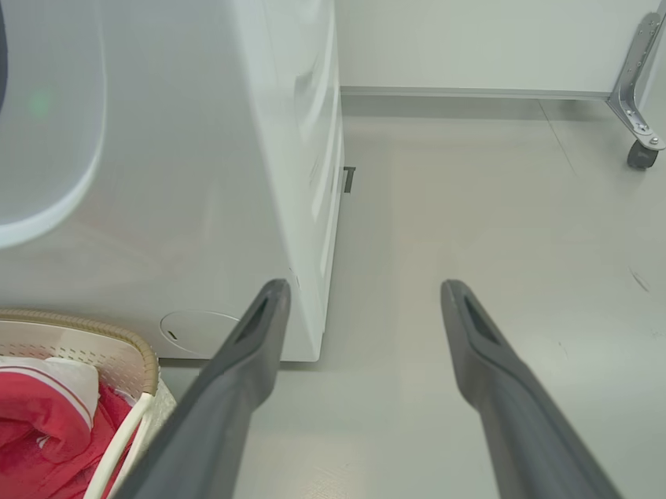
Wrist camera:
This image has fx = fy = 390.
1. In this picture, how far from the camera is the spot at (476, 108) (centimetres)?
The depth is 94.5 cm.
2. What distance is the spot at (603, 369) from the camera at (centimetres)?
Close to 44.2 cm.
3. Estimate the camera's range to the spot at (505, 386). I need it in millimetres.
That's 73 mm.
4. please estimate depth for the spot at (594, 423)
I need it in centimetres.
Close to 39.6 cm.
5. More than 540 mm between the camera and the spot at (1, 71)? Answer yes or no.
no
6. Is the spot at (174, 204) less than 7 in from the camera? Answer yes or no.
no
